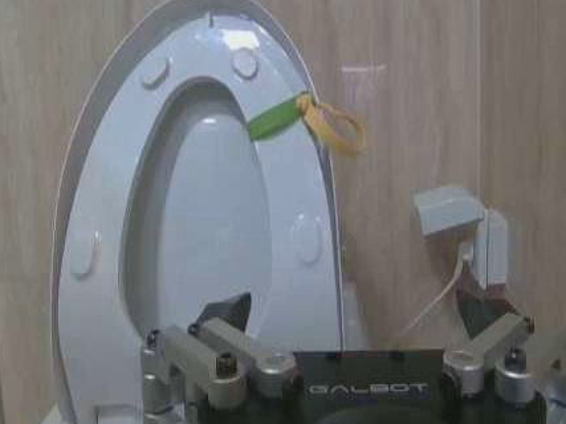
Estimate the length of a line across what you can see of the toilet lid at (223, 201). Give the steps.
Actual size ≈ 36.4 cm
Opposite edges: (56, 212), (333, 194)
Size in the image = √((333 − 56)² + (212 − 194)²) = 278 px
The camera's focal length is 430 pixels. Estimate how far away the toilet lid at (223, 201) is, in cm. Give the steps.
Depth = focal length × actual size / size in the image = 430 × 36.4 / 278 = 56.3 cm
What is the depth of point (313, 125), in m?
0.55
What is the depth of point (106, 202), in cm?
56.3
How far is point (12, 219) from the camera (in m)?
0.89
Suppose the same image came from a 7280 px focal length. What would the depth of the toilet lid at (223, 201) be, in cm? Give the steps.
Depth = focal length × actual size / size in the image = 7280 × 36.4 / 278 = 953.2 cm
